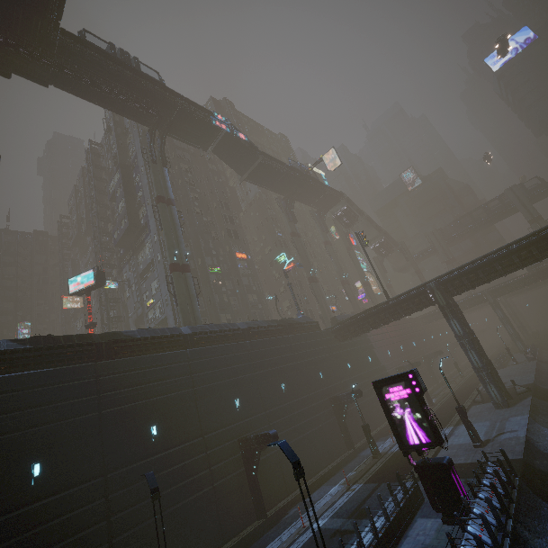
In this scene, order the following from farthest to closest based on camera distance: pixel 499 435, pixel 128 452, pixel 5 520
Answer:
pixel 499 435
pixel 128 452
pixel 5 520

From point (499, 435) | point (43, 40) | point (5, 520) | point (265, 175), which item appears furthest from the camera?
point (265, 175)

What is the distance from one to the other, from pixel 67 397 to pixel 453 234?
256 feet

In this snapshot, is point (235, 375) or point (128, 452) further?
point (235, 375)

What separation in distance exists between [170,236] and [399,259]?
203 feet

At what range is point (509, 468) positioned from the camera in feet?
46.2

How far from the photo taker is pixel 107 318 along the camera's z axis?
41.0 metres

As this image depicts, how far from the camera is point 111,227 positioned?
48.8 metres

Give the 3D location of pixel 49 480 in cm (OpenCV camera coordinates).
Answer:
(-1074, 981, 1355)

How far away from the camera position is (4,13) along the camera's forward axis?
2335 centimetres

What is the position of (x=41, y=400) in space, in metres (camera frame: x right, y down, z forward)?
(-11.91, 6.49, 14.55)

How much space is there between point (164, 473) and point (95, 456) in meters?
3.94

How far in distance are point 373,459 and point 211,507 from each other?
511 inches

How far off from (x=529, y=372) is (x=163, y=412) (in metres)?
41.0

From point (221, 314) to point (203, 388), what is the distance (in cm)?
1780

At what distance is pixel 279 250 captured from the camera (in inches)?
2202

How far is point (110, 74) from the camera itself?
29540 millimetres

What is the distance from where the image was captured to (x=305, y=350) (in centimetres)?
3110

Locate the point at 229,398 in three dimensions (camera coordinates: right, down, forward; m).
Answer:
(-3.44, 9.57, 22.18)

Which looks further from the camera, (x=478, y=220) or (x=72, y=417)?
(x=478, y=220)

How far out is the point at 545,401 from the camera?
25548mm

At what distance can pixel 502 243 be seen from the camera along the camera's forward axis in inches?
3134

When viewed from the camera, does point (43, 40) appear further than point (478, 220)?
No
